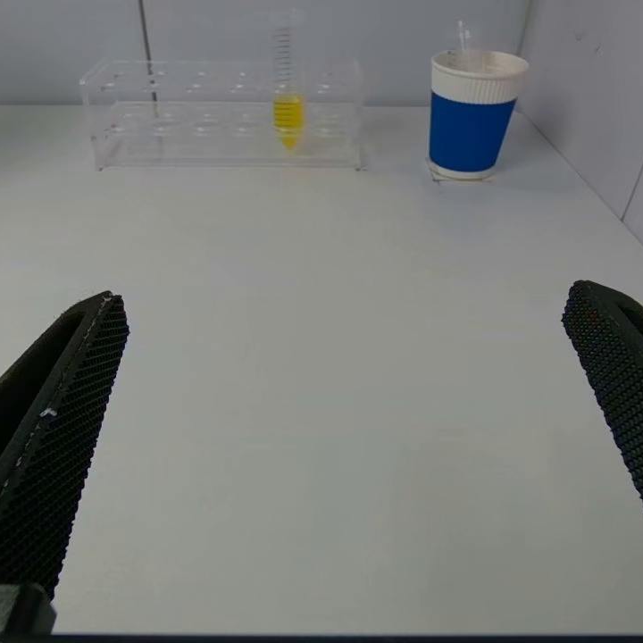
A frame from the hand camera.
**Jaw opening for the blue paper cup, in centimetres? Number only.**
6.3

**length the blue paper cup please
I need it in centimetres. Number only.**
11.0

